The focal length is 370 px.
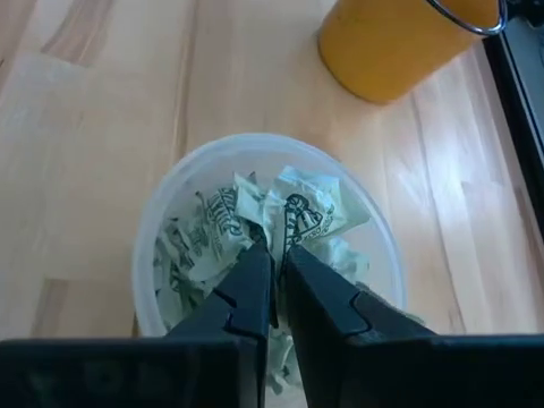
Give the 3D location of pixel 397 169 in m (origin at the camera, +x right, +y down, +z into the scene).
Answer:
(0.101, -0.028, 0.306)

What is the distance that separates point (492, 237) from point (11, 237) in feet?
1.157

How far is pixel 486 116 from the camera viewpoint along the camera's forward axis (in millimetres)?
401

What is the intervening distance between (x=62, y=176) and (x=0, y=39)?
0.296 ft

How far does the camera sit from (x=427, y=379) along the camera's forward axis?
3.9 cm

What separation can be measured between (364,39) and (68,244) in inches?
9.54

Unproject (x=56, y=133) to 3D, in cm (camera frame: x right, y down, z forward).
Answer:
(-11.8, -3.9, 19.3)

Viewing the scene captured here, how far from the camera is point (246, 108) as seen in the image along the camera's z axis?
259mm

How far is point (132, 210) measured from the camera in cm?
19.7

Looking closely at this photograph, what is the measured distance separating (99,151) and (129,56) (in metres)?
0.073

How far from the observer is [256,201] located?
0.123 meters

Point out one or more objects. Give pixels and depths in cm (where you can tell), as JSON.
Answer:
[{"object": "clear cup", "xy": [155, 228]}, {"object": "sweetener packets", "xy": [303, 215], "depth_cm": 12.6}]

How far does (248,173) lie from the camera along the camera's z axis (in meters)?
0.131

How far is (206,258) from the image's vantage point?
4.51 inches

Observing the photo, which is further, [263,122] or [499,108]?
[499,108]

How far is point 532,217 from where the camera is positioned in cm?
36.7

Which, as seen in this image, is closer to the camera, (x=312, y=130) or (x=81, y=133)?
(x=81, y=133)

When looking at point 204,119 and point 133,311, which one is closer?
point 133,311
